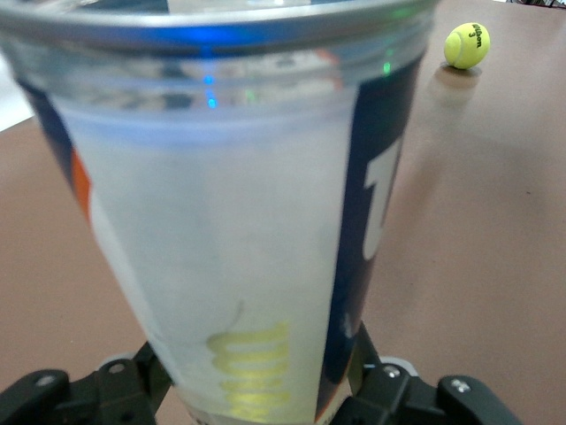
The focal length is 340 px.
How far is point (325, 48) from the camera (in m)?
0.08
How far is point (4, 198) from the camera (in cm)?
32.0
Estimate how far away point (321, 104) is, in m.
0.08
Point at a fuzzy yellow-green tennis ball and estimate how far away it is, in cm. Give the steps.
Pixel: (466, 44)
Opposite edges: (457, 27), (476, 64)
Span in pixels = sqrt((476 - 457)^2 + (64 - 27)^2) = 42 px
Real span: about 6.8 cm
Depth = focal length * real span / span in pixels = 340 * 6.8 / 42 = 55.0 cm
